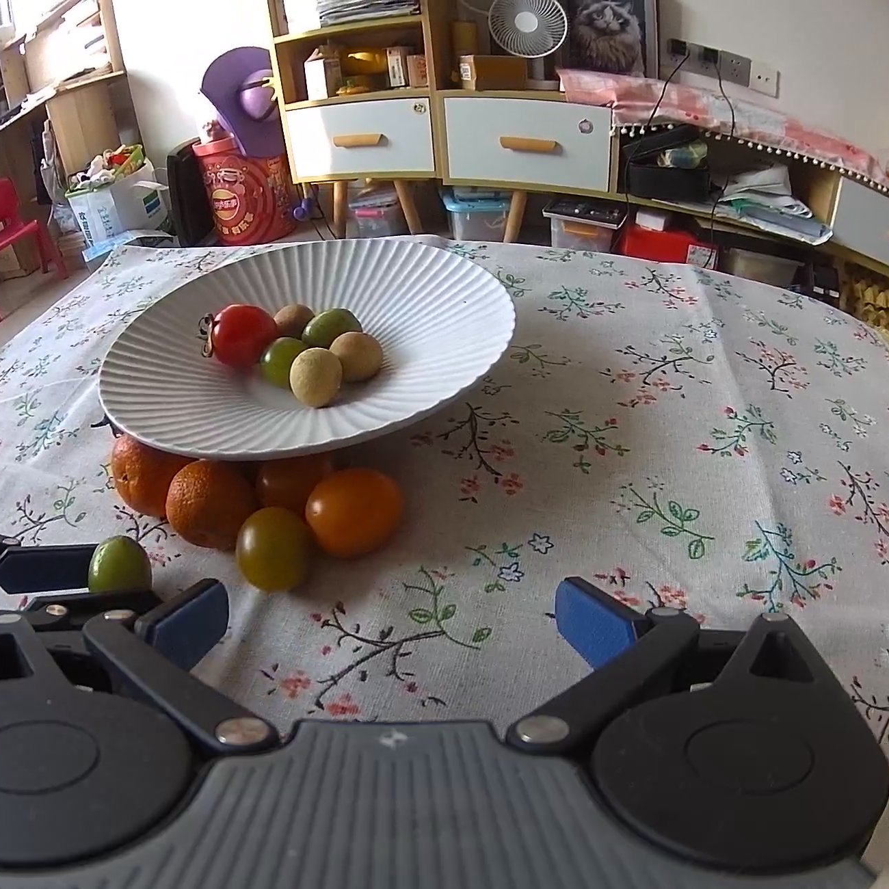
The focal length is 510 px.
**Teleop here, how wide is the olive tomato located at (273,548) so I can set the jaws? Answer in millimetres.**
about 27 mm

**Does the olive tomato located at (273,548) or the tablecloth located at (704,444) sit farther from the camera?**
the tablecloth

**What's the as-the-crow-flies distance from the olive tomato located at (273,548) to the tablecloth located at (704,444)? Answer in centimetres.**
about 19.3 cm

